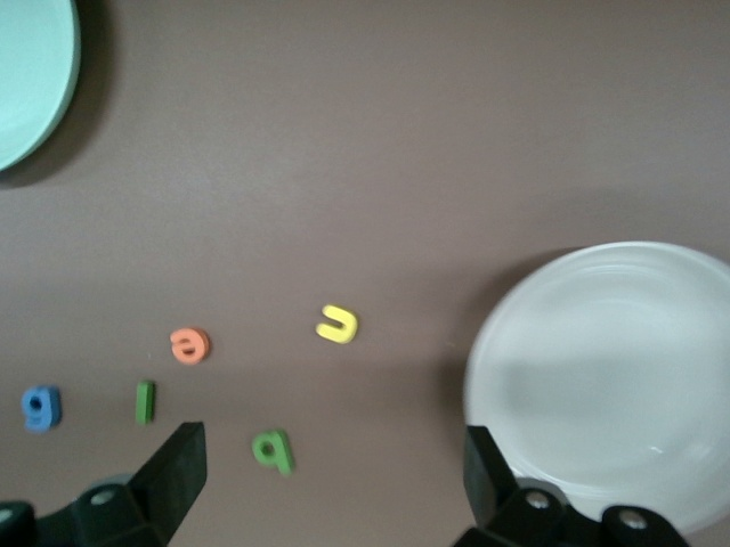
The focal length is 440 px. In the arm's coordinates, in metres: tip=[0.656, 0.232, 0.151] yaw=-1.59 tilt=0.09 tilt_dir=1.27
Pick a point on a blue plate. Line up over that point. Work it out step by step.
Blue plate: pixel (39, 29)
Going straight down, the gripper lands at: (370, 339)
Gap right in the picture ≈ -0.226 m
Gap up in the picture ≈ 0.218 m
Picture right, in the arm's axes = (cos(yaw), sin(yaw)) = (cos(-1.59), sin(-1.59)) = (-0.019, -1.000)
Picture up, in the arm's axes = (-sin(yaw), cos(yaw)) = (1.000, -0.019)
Move = gap right × picture right + gap up × picture up = -0.226 × (-0.019, -1.000) + 0.218 × (1.000, -0.019) = (0.222, 0.222) m
Goal = tip + move = (0.656, 0.232) + (0.222, 0.222) = (0.878, 0.454) m
Length of the move = √(0.222² + 0.222²) = 0.314 m
Lined up before moving (within 0.02 m)? 0.314 ≥ 0.02, so no
